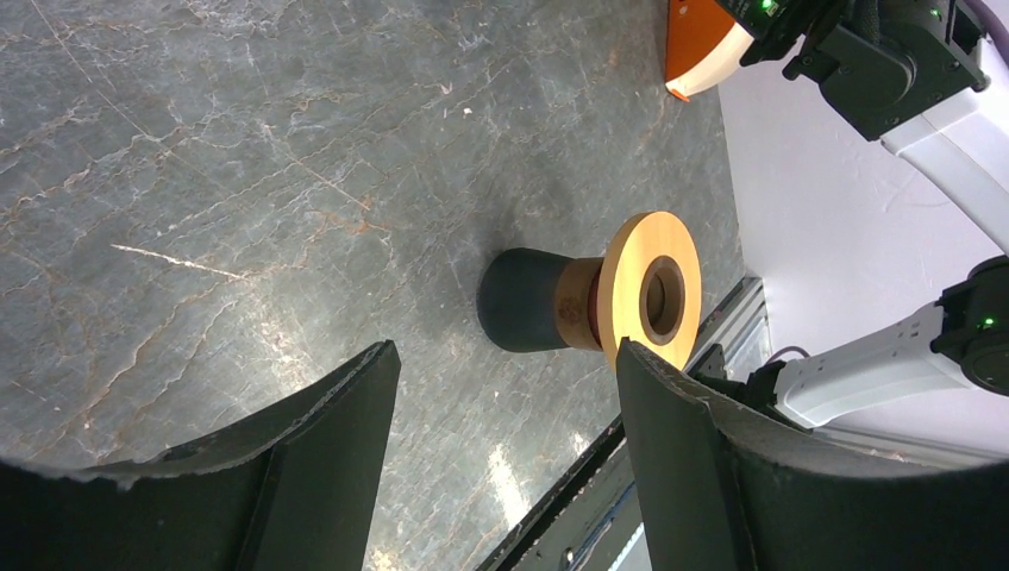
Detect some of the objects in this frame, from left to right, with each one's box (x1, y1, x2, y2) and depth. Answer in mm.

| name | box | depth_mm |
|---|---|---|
| yellow ring | [596, 211, 702, 369] | 330 |
| orange object | [665, 0, 752, 101] | 597 |

